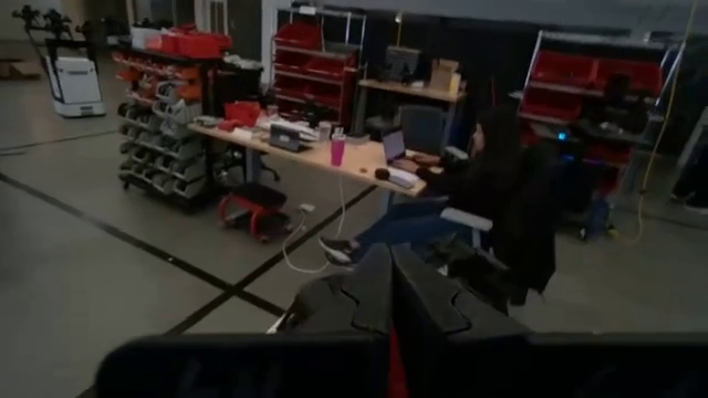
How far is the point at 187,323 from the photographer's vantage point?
1912 mm

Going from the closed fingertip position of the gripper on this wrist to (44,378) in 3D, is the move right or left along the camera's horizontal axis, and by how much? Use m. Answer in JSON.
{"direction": "left", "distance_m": 1.357}

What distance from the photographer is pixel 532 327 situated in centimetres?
225.2

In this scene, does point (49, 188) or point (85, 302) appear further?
point (49, 188)

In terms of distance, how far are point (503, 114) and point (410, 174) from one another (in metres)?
0.602

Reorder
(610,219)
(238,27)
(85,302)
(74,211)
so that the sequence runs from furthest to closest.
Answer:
(238,27) → (610,219) → (74,211) → (85,302)

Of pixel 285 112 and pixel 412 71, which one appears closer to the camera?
pixel 285 112

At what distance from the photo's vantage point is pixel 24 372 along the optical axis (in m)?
1.555

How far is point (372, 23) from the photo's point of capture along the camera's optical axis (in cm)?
481.9

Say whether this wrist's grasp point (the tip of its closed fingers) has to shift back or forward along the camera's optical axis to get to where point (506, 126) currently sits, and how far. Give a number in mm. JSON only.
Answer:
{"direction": "forward", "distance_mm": 1784}

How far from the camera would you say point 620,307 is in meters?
2.533

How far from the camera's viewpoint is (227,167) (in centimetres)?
329.6

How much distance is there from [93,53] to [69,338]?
5129mm

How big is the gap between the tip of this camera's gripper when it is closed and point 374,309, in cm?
4.4

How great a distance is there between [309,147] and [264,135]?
372 mm

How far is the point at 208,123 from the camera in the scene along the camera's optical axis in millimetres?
2634

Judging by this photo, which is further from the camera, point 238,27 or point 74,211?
point 238,27

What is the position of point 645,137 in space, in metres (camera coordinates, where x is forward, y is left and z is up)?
(3.256, -2.658, 0.597)

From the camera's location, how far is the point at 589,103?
3.523 meters

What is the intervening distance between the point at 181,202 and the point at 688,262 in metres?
4.520

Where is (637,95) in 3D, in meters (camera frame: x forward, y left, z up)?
(3.270, -2.598, 0.987)

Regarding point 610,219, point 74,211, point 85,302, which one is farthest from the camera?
point 610,219

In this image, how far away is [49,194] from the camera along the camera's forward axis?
9.785ft

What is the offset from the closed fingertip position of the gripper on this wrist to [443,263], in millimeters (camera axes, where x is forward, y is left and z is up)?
(339, -98, -58)

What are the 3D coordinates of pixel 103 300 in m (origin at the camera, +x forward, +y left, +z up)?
(1.990, 1.420, -0.549)

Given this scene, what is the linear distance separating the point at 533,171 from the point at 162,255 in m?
2.364
